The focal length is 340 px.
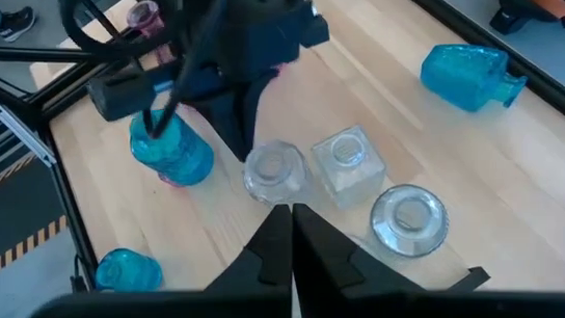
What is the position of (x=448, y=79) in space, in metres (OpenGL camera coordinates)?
(0.239, 0.115, -0.505)

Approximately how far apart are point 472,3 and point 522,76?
4.367ft

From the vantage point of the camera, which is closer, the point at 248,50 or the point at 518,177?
the point at 248,50

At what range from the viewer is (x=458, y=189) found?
1.589 ft

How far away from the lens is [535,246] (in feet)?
1.451

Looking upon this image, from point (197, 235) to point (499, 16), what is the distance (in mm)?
1571

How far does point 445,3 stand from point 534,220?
36.6 centimetres

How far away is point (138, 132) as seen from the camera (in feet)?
1.071

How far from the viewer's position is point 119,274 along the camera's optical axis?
0.449 metres

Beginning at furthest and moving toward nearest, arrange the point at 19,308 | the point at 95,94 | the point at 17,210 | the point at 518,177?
the point at 17,210, the point at 19,308, the point at 518,177, the point at 95,94

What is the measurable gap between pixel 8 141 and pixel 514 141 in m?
0.923

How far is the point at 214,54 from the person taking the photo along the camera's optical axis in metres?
0.229

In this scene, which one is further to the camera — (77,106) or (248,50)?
(77,106)

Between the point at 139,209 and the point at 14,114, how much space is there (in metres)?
0.323

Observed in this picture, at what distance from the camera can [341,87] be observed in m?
0.577

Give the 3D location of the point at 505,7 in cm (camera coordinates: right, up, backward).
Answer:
(89.6, 60.9, -141.8)

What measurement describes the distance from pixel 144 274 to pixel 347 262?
484mm

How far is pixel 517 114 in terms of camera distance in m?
0.504

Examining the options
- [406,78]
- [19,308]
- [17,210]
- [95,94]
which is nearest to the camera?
[95,94]

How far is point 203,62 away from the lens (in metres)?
0.230

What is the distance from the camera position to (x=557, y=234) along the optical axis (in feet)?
1.451

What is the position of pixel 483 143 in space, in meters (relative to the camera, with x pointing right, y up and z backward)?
(0.286, 0.021, -0.499)
